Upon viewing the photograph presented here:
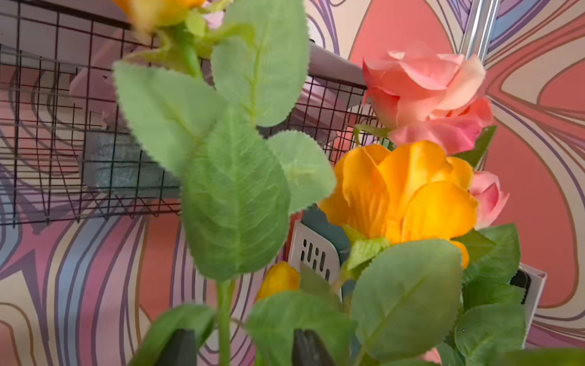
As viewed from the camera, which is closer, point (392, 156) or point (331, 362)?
point (331, 362)

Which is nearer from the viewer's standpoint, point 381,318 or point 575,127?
point 381,318

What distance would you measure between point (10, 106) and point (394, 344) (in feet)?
1.06

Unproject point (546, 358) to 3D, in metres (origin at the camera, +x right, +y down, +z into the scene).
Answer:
(0.056, 0.036, 0.089)

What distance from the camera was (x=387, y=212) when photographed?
0.583ft

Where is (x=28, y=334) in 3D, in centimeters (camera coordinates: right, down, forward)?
(-26.7, 14.4, 31.4)

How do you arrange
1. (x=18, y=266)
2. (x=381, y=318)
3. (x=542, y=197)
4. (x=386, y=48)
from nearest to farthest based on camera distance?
(x=381, y=318)
(x=18, y=266)
(x=386, y=48)
(x=542, y=197)

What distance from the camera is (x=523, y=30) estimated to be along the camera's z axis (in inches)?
24.99

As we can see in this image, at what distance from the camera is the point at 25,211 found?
0.29 m

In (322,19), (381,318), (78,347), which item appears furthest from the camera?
(322,19)

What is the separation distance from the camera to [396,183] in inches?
6.98

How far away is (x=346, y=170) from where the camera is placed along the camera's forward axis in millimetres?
195

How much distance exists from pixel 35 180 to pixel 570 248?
74.1 cm

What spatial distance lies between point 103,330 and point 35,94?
25.2 centimetres

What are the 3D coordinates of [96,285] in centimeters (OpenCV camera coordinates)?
(-21.5, 10.5, 34.9)

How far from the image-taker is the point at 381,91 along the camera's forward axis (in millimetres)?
217

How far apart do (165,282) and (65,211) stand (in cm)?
14.6

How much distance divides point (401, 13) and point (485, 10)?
19.9 cm

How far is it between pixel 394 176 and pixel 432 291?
5.1 centimetres

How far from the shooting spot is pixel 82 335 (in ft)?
1.15

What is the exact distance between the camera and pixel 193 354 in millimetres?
92

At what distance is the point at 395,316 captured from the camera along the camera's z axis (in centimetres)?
16.4

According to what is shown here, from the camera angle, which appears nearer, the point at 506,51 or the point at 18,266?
the point at 18,266
